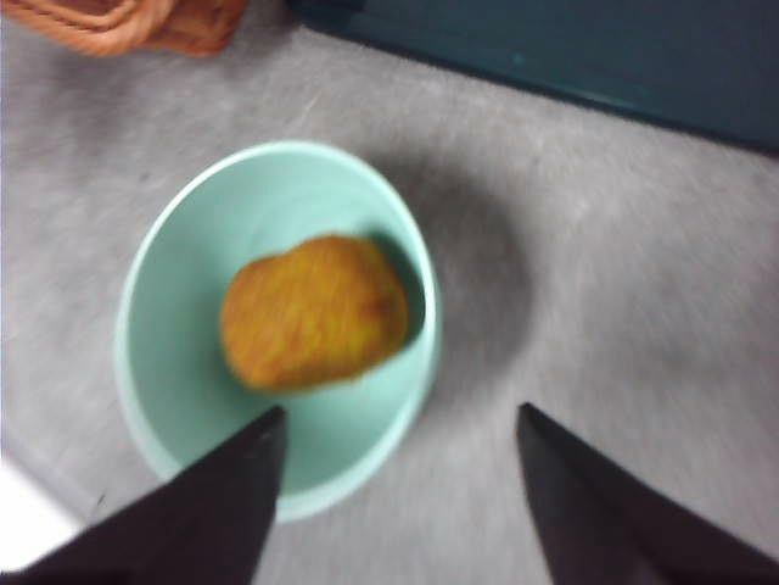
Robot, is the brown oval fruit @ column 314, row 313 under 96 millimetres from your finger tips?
yes
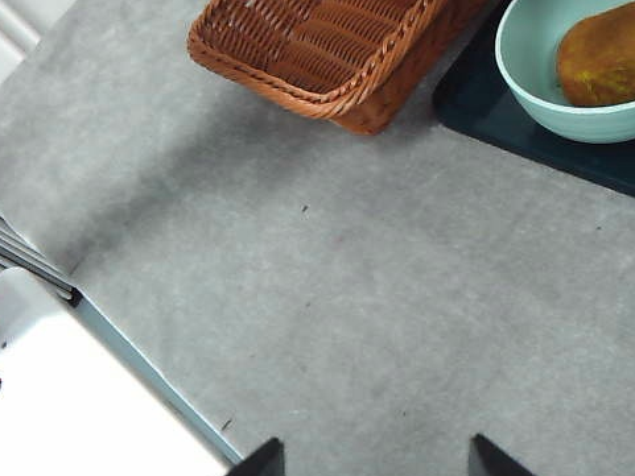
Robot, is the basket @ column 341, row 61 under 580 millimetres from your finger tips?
yes
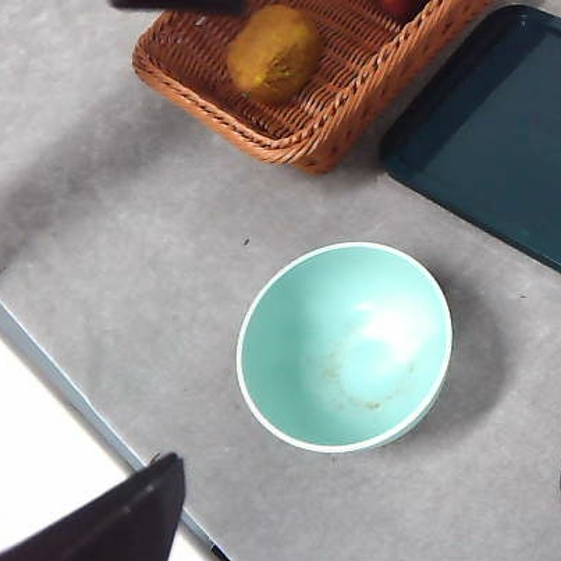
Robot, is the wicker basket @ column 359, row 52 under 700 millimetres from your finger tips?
yes
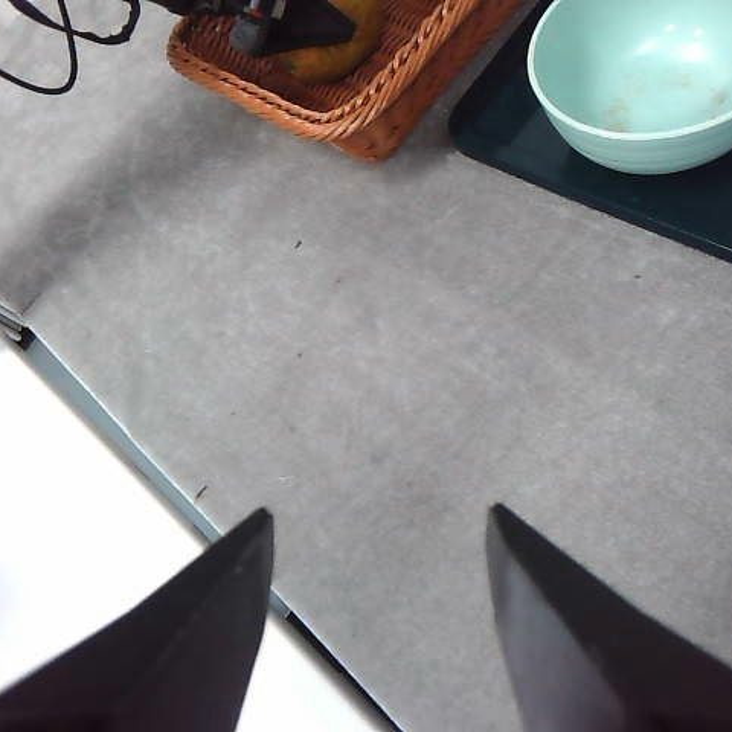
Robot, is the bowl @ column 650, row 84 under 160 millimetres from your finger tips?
no
